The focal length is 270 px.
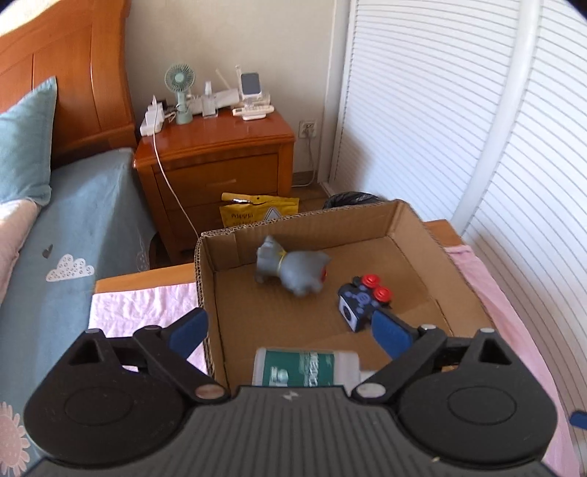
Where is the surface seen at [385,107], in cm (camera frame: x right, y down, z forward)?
(32.5, -47.5, 80.8)

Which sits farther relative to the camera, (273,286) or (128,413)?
(273,286)

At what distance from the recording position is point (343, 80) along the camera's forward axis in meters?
0.995

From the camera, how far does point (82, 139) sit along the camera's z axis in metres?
0.671

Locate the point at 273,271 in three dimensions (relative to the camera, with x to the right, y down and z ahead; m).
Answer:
(-0.017, 0.025, 0.278)

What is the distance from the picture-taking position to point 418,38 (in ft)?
1.755

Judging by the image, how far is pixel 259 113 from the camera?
813 mm

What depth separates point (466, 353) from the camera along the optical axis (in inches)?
2.58

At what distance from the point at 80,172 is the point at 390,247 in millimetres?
871

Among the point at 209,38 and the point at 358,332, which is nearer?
the point at 358,332

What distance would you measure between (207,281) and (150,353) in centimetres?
19.0

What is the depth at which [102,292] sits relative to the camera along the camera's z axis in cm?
29.7

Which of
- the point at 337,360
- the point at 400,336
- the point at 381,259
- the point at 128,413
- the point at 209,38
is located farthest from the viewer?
the point at 209,38

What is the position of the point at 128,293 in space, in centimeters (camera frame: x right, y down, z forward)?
(-20.4, 5.9, 29.7)

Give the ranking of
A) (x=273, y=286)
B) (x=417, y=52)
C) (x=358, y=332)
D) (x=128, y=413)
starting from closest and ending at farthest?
1. (x=128, y=413)
2. (x=358, y=332)
3. (x=273, y=286)
4. (x=417, y=52)

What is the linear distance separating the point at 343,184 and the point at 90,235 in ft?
3.524

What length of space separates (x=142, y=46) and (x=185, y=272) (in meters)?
0.908

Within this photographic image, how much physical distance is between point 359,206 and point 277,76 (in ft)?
3.012

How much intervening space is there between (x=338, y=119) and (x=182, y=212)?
2.624 feet

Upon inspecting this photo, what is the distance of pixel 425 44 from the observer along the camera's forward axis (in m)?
0.522

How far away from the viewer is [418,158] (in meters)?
0.728

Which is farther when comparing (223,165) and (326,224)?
(223,165)

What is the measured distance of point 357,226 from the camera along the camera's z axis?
332mm
